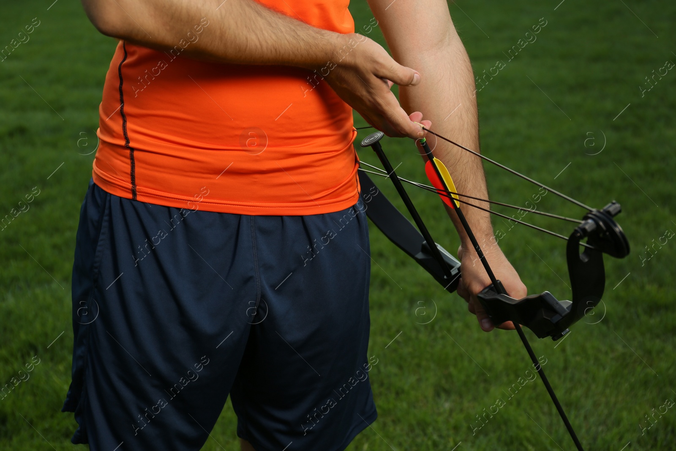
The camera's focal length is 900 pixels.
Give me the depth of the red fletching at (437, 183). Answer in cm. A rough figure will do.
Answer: The camera is 119 cm from the red fletching at (437, 183).
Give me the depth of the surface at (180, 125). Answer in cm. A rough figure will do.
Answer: The camera is 103 cm from the surface at (180, 125).
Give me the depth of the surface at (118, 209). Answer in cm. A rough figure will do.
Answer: The camera is 105 cm from the surface at (118, 209).
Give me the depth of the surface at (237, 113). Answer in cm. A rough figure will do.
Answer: The camera is 103 cm from the surface at (237, 113).
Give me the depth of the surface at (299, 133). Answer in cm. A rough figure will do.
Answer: The camera is 107 cm from the surface at (299, 133).
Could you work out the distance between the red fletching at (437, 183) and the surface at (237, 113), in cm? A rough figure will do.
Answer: Close to 30 cm.
